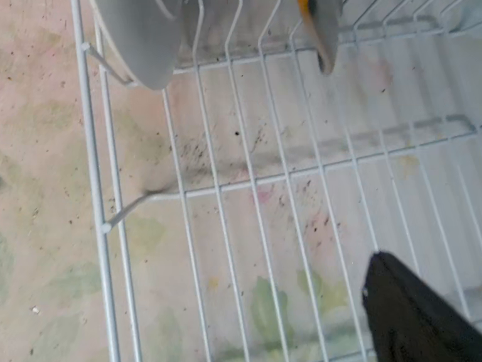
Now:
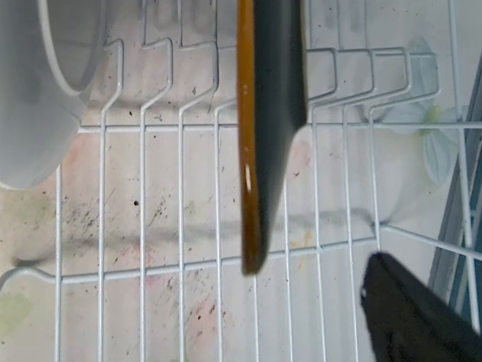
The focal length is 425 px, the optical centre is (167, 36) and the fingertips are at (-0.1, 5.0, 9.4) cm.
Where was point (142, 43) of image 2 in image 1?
out of view
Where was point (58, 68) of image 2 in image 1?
out of view
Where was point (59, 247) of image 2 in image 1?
[179, 175]
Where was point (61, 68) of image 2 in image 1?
out of view
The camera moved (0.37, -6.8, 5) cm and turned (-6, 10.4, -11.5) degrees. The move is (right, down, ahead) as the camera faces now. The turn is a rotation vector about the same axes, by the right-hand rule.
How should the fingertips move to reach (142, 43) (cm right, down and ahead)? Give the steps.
Same point in image 1: out of view, so can't triangulate
Depth by eye ≈ 30.4 cm
Right of the camera = (x - centre x) · depth / focal length = (142 - 167) · 30.4 / 425 = -1.8 cm
Down from the camera = (y - centre y) · depth / focal length = (43 - 36) · 30.4 / 425 = 0.5 cm
From the fingertips = (right, down, depth) - fingertips = (-1.8, 0.5, 30.4) - (-0.1, 5.0, 9.4) = (-1.7, -4.5, 21.0) cm
Would closing now pinch that exact spot? no
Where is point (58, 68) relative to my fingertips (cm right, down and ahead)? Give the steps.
Same point in image 1: out of view, so can't triangulate
Depth by eye ≈ 17.9 cm
Right of the camera = (x - centre x) · depth / focal length = (58 - 167) · 17.9 / 425 = -4.6 cm
Down from the camera = (y - centre y) · depth / focal length = (68 - 36) · 17.9 / 425 = 1.3 cm
From the fingertips = (right, down, depth) - fingertips = (-4.6, 1.3, 17.9) - (-0.1, 5.0, 9.4) = (-4.5, -3.7, 8.5) cm
Would closing now pinch that exact spot? no
